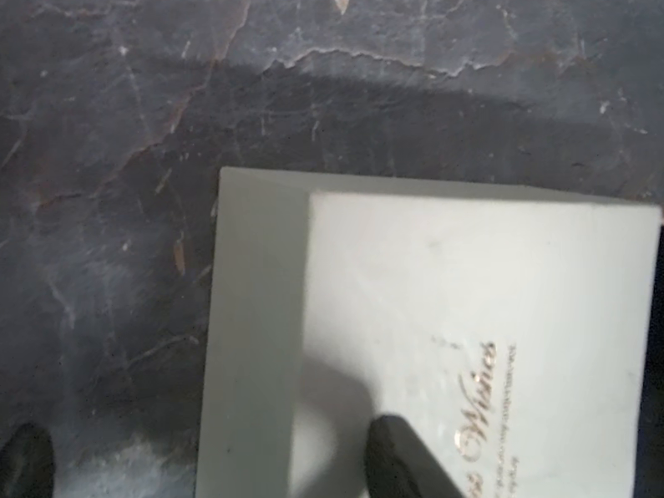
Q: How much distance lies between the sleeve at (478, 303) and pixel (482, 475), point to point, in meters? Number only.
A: 0.032
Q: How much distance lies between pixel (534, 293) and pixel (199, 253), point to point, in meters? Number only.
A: 0.067
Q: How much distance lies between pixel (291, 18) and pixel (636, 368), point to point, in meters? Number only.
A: 0.105
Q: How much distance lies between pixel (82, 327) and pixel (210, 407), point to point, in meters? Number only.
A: 0.032
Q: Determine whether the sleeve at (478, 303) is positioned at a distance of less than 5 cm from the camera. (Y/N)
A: N
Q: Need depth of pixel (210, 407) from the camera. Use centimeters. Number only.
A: 12.1
